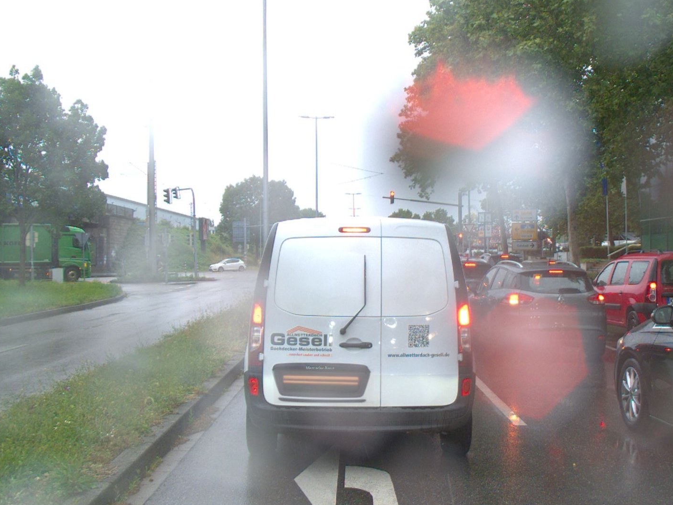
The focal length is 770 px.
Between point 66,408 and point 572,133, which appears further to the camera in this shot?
point 572,133

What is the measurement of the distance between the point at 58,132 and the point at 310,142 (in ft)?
96.8

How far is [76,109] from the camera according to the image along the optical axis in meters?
33.3

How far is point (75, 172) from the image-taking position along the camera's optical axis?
102ft

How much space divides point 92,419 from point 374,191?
286cm

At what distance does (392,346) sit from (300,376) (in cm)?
68

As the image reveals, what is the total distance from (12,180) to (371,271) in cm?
3022

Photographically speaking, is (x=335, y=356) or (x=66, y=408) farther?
(x=66, y=408)

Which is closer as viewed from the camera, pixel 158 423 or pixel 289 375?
pixel 289 375

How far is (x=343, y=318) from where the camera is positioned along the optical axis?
545 centimetres

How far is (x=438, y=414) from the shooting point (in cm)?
541

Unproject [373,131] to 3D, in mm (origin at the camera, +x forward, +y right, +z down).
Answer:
(5517, 264, -827)

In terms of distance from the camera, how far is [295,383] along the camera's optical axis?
543 centimetres

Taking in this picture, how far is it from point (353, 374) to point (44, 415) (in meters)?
2.57

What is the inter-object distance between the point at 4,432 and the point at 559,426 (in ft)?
26.2

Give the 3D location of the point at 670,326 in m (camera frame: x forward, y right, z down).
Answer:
(6.28, 2.79, 0.59)

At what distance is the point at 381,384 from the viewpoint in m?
5.44

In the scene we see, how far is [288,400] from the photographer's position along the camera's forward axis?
18.0 feet

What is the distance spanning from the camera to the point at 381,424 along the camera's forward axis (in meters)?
5.39

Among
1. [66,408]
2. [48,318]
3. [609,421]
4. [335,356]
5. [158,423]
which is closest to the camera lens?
[335,356]

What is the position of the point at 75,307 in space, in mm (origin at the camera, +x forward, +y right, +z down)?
(26729, -8923, 1780)

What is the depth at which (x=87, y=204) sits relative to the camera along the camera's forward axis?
1239 inches

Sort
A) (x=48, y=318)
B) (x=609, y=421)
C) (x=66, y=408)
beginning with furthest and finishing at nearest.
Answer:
(x=48, y=318)
(x=609, y=421)
(x=66, y=408)
